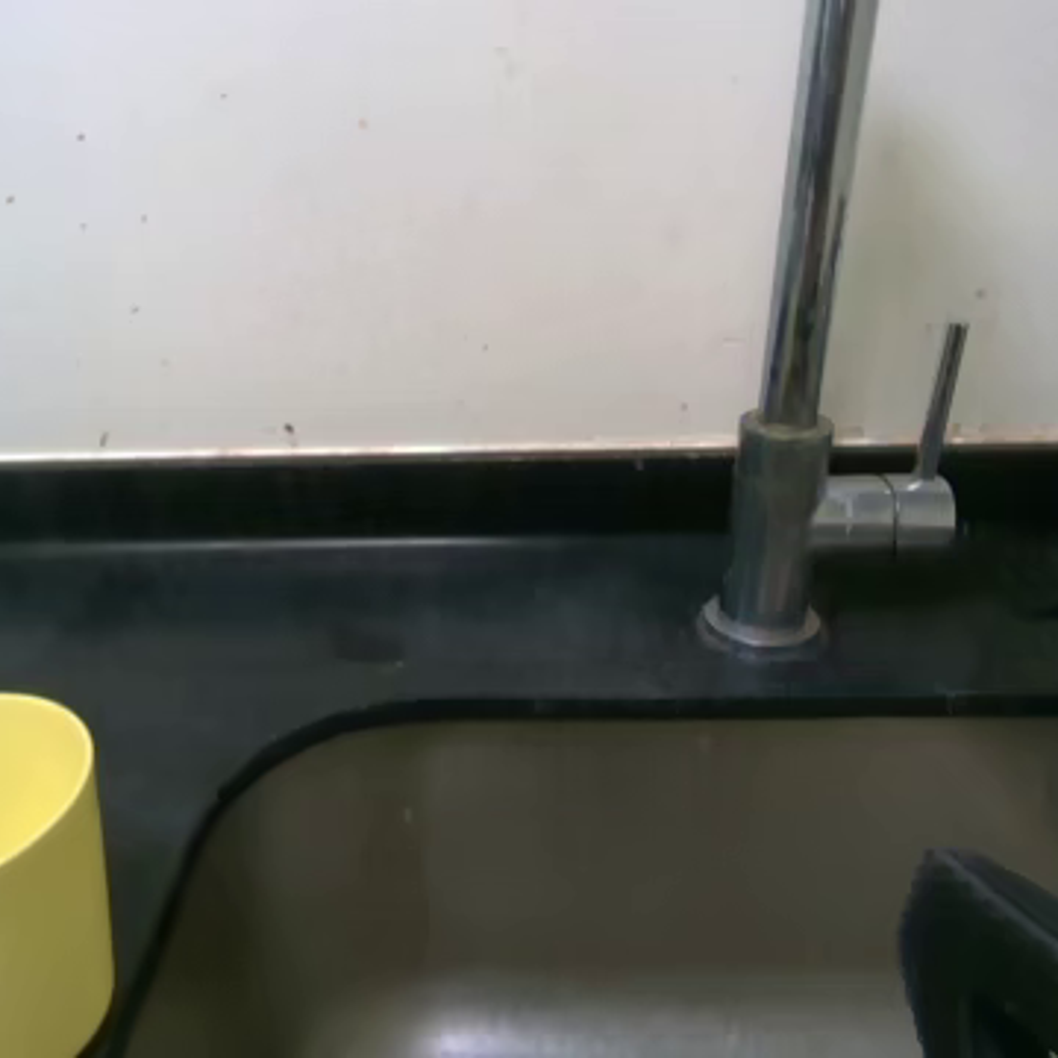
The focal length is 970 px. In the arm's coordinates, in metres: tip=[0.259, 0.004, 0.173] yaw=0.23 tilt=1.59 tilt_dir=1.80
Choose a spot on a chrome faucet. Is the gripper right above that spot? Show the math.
Chrome faucet: at (792, 442)
Spot straight below the gripper: below the picture
Gap right in the picture ≈ 0.126 m
Gap up in the picture ≈ 0.274 m
Picture right, in the arm's axes = (cos(yaw), sin(yaw)) = (cos(0.23), sin(0.23)) = (0.974, 0.228)
Picture up, in the arm's axes = (-sin(yaw), cos(yaw)) = (-0.228, 0.974)
Move = gap right × picture right + gap up × picture up = 0.126 × (0.974, 0.228) + 0.274 × (-0.228, 0.974) = (0.060, 0.296) m
Target = tip + move = (0.259, 0.004) + (0.060, 0.296) = (0.319, 0.300) m
Length of the move = √(0.060² + 0.296²) = 0.302 m
Lined up (within 0.02 m)? 0.302 ≥ 0.02, so no
